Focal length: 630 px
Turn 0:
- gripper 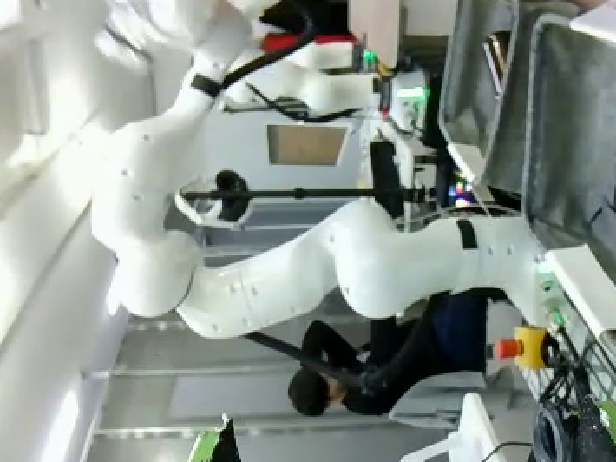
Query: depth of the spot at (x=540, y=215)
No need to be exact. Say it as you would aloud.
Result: Fifty-seven centimetres.
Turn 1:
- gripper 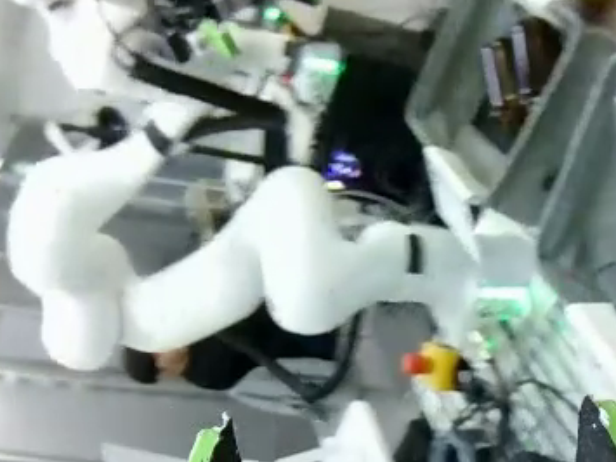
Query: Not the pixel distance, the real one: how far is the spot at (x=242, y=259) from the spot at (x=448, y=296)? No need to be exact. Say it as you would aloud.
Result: Twenty-nine centimetres.
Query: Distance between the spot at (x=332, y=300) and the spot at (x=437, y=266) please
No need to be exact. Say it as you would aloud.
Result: Sixteen centimetres.
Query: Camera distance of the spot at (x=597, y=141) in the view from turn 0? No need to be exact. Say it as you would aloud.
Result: Fifty-six centimetres.
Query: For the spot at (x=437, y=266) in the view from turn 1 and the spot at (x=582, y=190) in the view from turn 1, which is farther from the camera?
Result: The spot at (x=437, y=266) in the view from turn 1.
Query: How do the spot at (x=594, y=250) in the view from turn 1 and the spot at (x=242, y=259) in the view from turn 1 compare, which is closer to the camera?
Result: The spot at (x=594, y=250) in the view from turn 1.
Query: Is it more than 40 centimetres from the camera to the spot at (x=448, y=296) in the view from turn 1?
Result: Yes.
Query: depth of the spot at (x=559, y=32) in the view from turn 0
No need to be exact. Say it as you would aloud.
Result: Fifty-two centimetres.
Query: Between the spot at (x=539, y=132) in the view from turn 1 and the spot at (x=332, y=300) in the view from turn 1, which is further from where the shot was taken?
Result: The spot at (x=332, y=300) in the view from turn 1.
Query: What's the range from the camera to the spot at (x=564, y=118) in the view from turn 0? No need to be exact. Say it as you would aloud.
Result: Fifty-seven centimetres.
